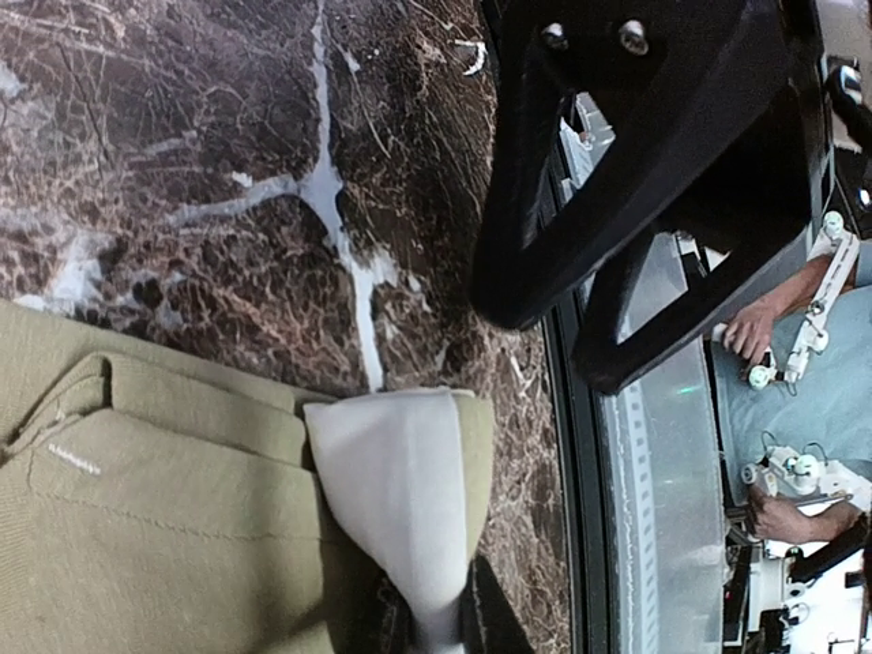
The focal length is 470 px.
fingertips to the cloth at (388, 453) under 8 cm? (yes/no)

yes

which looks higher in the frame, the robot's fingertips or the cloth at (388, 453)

the cloth at (388, 453)

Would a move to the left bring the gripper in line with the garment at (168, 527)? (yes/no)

yes

